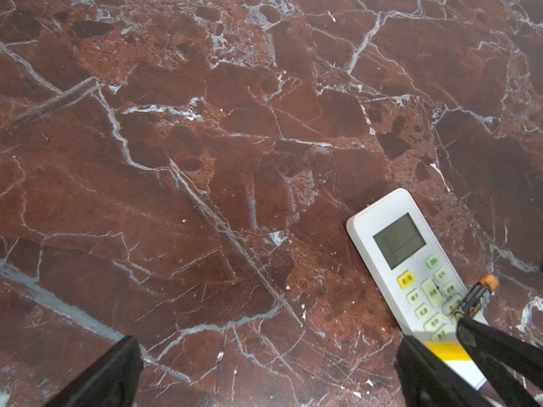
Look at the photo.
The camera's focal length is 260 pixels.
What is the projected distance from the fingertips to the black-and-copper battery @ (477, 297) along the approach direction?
0.068 m
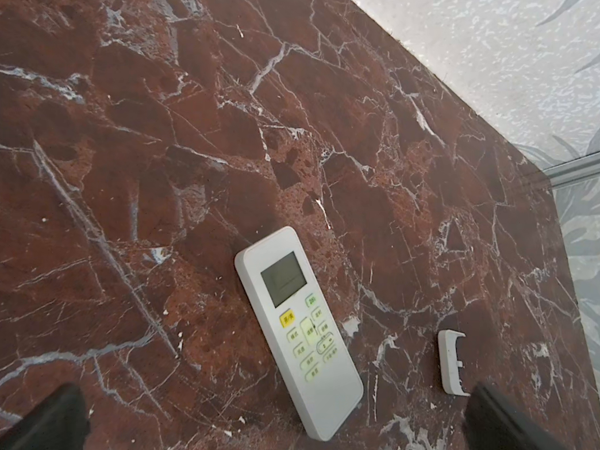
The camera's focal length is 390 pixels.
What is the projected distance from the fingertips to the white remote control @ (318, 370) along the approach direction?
0.125 m
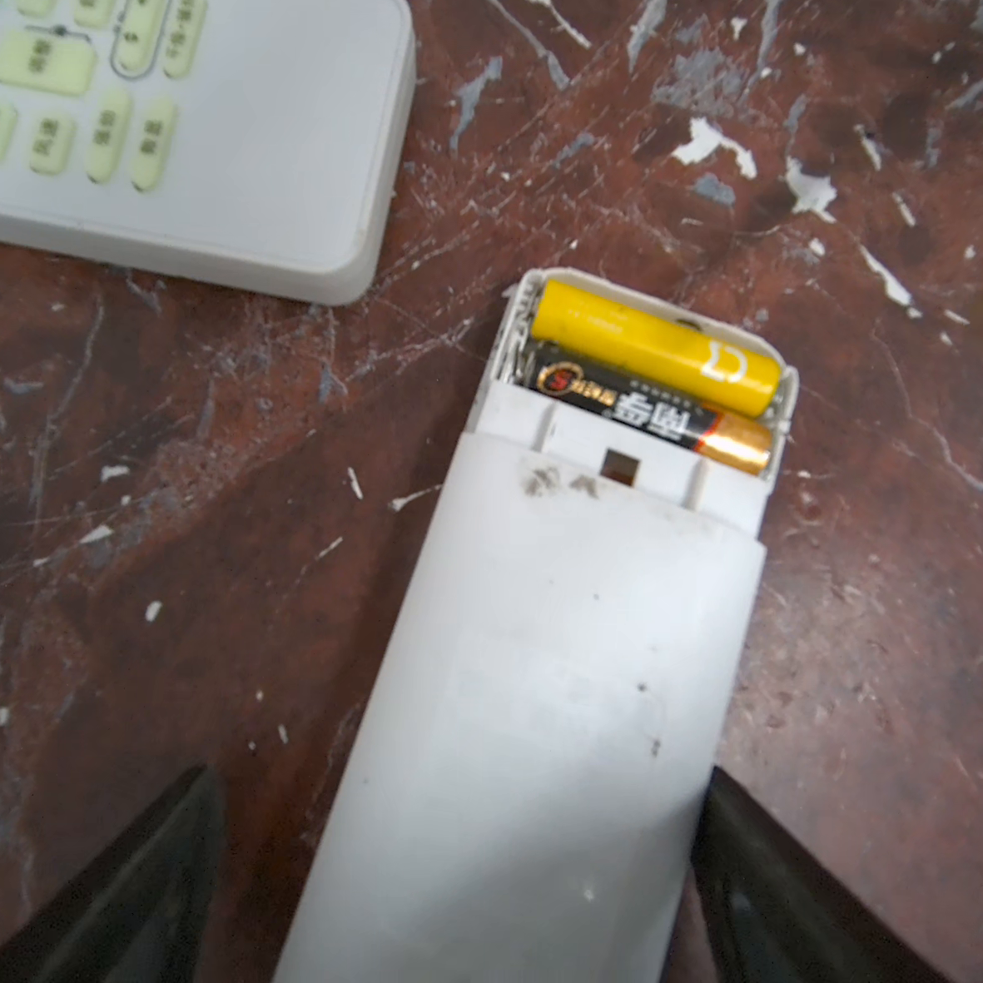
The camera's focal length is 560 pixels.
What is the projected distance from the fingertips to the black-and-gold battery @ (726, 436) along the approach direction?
0.024 m
